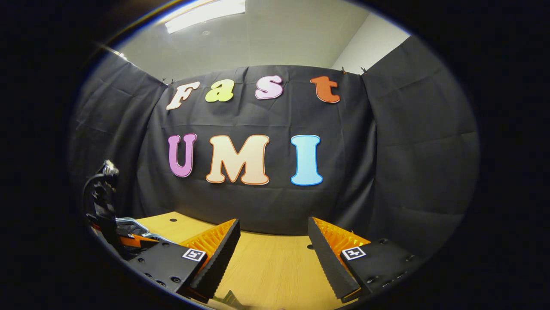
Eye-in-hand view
the point at (x=161, y=187) distance from viewpoint: 73.9 centimeters.
the point at (x=285, y=176) distance from viewpoint: 71.9 centimeters.
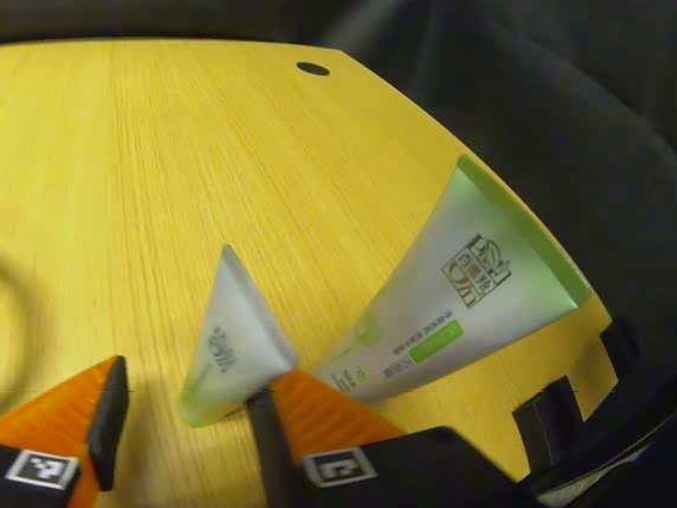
the point at (x=407, y=177) distance from viewpoint: 36.6 centimeters.
the point at (x=265, y=216) distance from viewpoint: 25.8 centimeters.
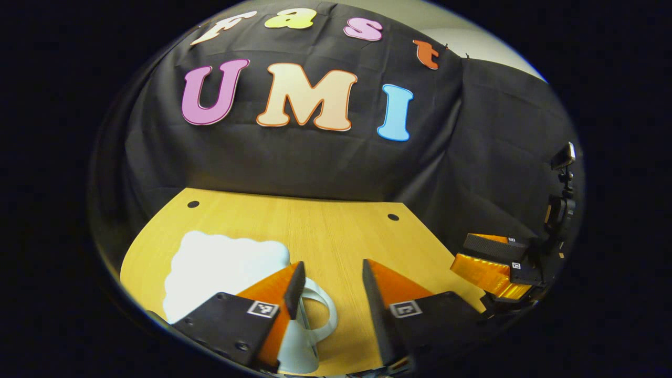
the point at (x=409, y=256) distance from viewpoint: 43.3 centimeters.
the point at (x=355, y=278) distance from viewpoint: 34.5 centimeters.
